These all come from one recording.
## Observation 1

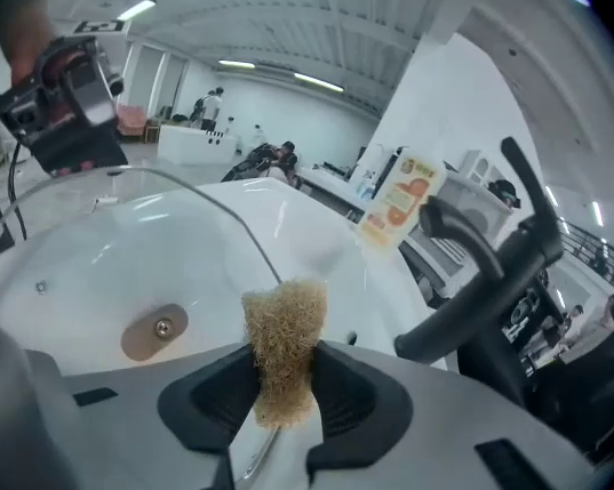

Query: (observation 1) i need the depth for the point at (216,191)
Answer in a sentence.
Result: The distance from the camera to the point at (216,191) is 25.4 cm.
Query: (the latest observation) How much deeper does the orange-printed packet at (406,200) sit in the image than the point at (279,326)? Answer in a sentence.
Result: Behind the point at (279,326), at a greater camera distance, sits the orange-printed packet at (406,200), by 21.9 cm.
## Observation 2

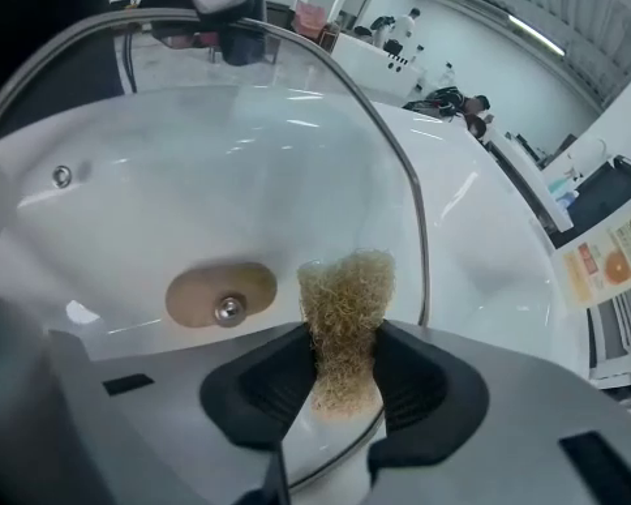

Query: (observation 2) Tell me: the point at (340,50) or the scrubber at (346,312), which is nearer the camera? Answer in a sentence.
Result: The point at (340,50) and the scrubber at (346,312) differ in depth, and the closer of them is the scrubber at (346,312).
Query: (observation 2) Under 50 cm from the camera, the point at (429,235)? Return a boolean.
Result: true
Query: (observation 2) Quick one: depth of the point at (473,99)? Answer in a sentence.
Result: From where the picture was taken, the point at (473,99) is about 134.5 cm away.
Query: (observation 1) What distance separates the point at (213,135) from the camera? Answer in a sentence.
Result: The camera is separated from the point at (213,135) by 269.8 cm.
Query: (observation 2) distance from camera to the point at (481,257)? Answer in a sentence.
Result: Relative to the camera, the point at (481,257) sits at a depth of 22.7 cm.
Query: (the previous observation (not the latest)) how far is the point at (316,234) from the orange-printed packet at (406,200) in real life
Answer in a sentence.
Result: The point at (316,234) lies at a distance from the orange-printed packet at (406,200) of about 19.3 cm.
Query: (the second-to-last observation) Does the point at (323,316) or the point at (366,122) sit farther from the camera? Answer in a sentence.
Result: Between the point at (323,316) and the point at (366,122), the one lying at greater depth is the point at (366,122).
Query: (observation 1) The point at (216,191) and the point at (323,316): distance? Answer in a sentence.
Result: The point at (216,191) and the point at (323,316) sit about 25.8 cm from each other.
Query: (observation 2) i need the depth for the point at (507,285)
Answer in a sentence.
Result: The distance from the camera to the point at (507,285) is 19.7 cm.
